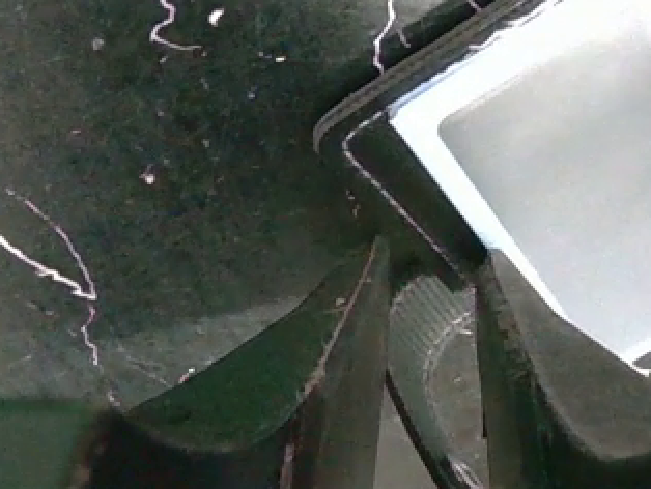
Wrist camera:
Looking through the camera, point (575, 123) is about 13.2 cm away.
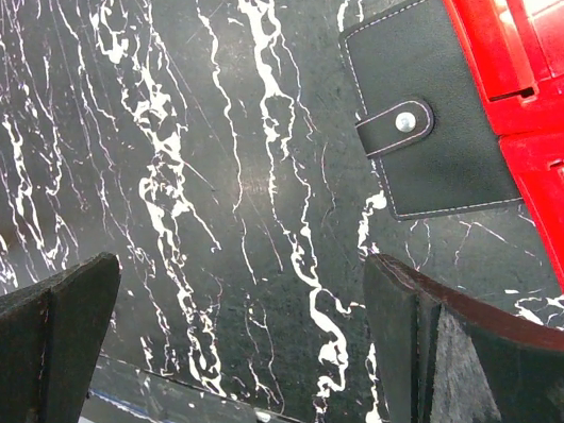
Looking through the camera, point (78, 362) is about 10.8 cm away.
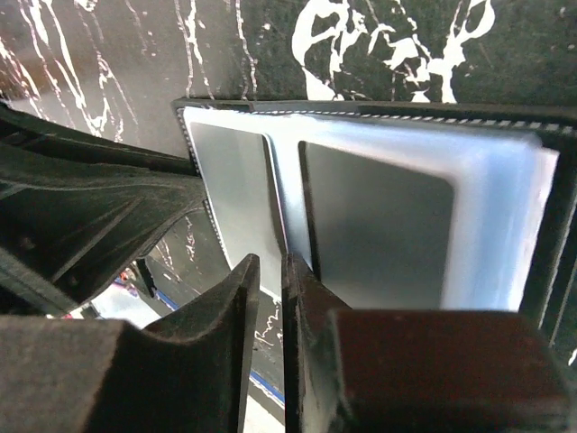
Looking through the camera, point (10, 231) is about 12.2 cm away.
